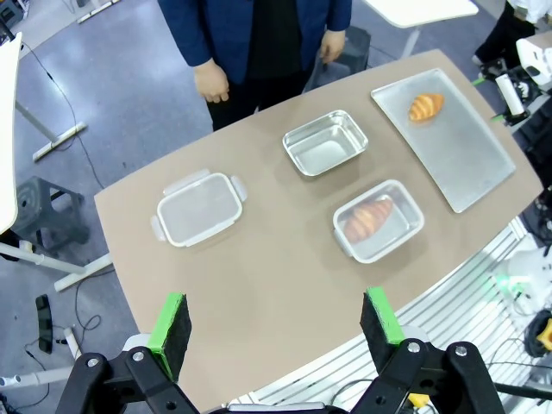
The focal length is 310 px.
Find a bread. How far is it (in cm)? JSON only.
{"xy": [366, 219], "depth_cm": 66.7}
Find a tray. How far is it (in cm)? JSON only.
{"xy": [457, 147], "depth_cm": 76.9}
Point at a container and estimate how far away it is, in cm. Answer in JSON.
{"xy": [405, 220], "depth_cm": 69.5}
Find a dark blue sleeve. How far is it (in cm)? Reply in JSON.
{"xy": [181, 13], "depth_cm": 53.9}
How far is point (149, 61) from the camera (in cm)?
201.2
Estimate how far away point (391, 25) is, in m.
2.112
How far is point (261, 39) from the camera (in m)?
0.653
